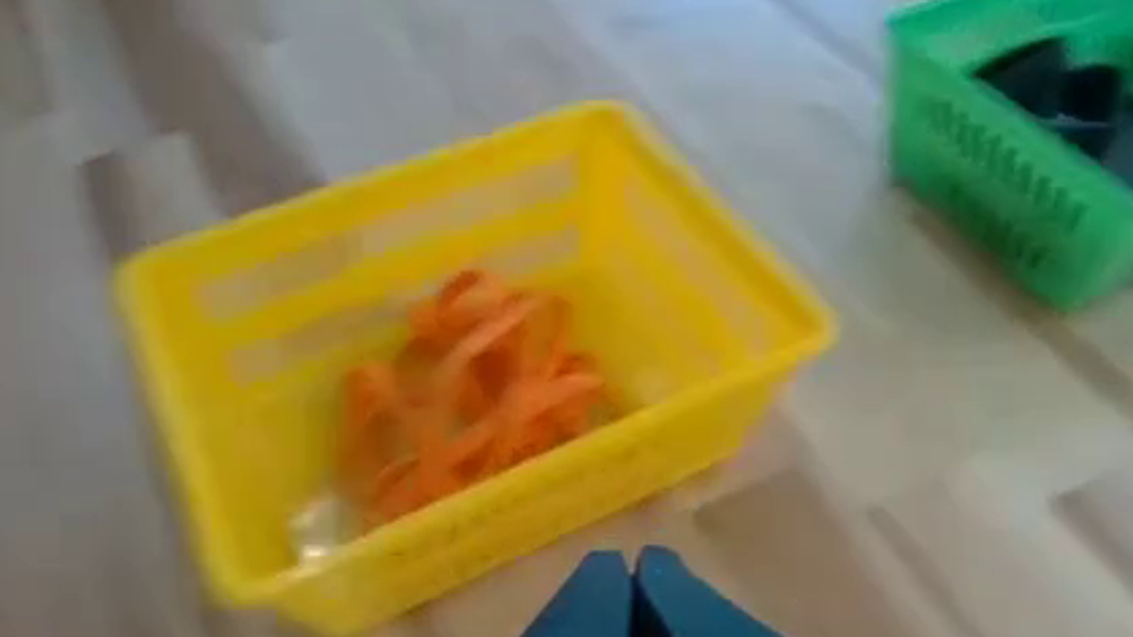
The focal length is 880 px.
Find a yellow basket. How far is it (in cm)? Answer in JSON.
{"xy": [486, 399], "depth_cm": 24.2}
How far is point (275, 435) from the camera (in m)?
0.26
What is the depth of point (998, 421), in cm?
26.4
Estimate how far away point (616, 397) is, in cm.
26.8
